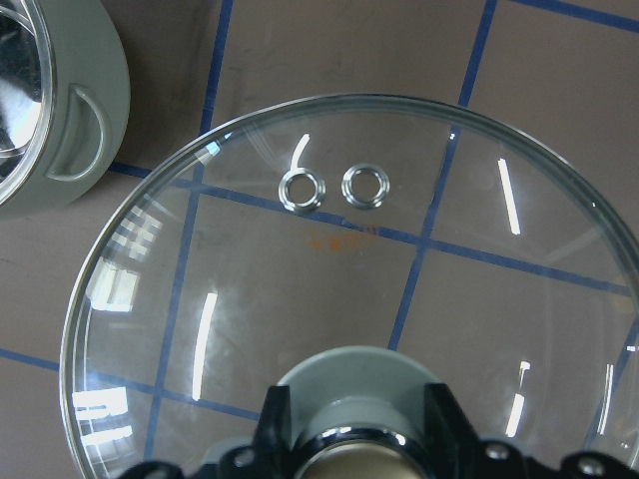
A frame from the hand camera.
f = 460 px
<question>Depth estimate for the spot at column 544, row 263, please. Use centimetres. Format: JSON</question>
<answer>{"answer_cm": 42.4}</answer>
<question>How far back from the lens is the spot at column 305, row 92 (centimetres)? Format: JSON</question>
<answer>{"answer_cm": 44.6}</answer>
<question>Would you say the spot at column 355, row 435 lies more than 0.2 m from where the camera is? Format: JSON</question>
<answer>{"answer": false}</answer>
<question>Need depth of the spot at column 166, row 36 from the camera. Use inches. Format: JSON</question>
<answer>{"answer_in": 17.3}</answer>
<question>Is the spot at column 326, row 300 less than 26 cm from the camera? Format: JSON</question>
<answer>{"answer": false}</answer>
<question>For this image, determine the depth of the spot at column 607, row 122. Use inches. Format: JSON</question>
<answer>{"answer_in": 17.2}</answer>
